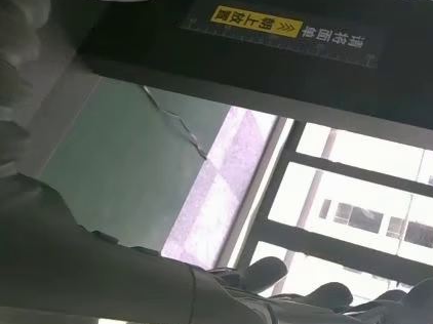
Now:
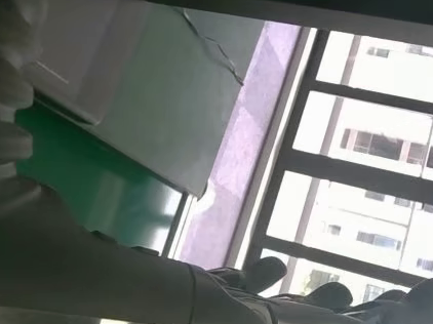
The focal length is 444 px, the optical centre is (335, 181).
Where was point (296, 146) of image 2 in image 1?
[271, 216]
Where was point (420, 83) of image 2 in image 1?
[399, 160]
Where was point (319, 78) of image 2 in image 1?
[299, 150]
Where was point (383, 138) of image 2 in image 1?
[363, 211]
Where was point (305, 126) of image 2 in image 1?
[281, 197]
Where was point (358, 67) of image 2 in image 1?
[340, 141]
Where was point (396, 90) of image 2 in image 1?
[375, 165]
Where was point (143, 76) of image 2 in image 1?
[90, 148]
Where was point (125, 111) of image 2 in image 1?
[65, 184]
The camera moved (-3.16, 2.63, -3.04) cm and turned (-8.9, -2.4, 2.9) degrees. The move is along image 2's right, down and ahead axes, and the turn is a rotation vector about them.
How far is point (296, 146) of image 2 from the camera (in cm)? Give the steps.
Same point in image 1: (271, 216)
Lens distortion: small
Without the rotation = (271, 216) rotated by (8.9, 2.4, -2.9) degrees = (290, 150)
Parallax in x = 290 - 296 = -6 px, too small to triangulate
Estimated depth ~ 286.9 cm
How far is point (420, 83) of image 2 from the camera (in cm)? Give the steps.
Same point in image 1: (399, 160)
Lens distortion: small
Without the rotation = (399, 160) rotated by (8.9, 2.4, -2.9) degrees = (417, 86)
Parallax in x = 417 - 420 = -3 px, too small to triangulate
Estimated depth ~ 289.2 cm
